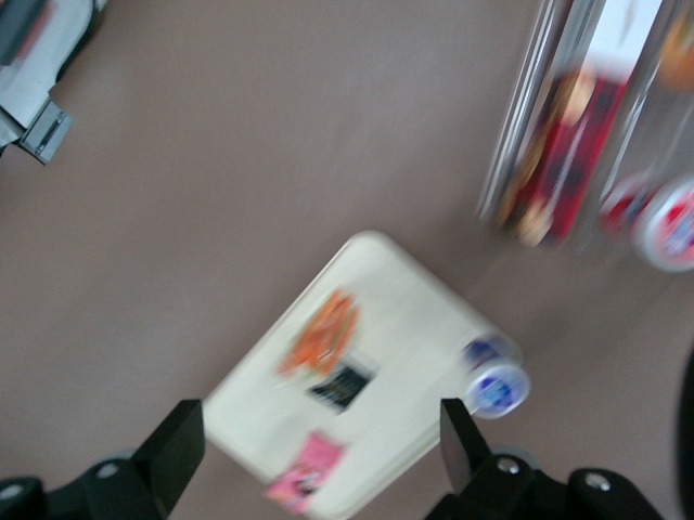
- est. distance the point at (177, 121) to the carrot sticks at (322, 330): 30.7 cm
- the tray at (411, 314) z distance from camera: 51.5 cm
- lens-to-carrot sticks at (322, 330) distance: 53.2 cm
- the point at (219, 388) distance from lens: 57.6 cm
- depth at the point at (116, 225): 53.3 cm
